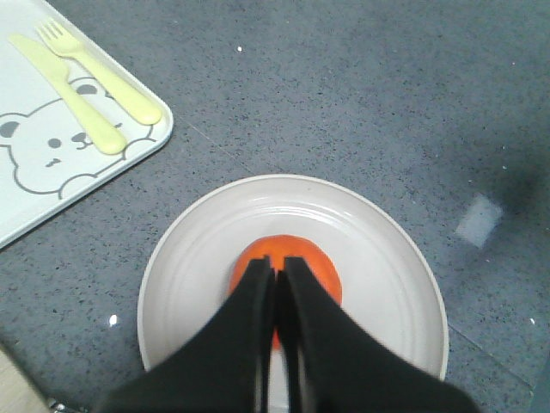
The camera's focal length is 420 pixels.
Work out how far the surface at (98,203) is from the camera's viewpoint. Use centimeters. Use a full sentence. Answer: The z-distance from the camera to the surface at (98,203) is 32.0 cm.
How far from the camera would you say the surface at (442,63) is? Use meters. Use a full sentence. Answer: Along the camera's viewing axis, the surface at (442,63) is 0.481 m out.
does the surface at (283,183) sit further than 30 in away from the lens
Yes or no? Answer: No.
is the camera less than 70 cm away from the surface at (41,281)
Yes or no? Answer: Yes.
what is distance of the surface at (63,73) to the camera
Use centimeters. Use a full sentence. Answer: The camera is separated from the surface at (63,73) by 37.7 cm.
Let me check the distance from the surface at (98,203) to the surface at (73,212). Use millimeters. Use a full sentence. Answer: distance from the surface at (98,203) to the surface at (73,212) is roughly 18 mm
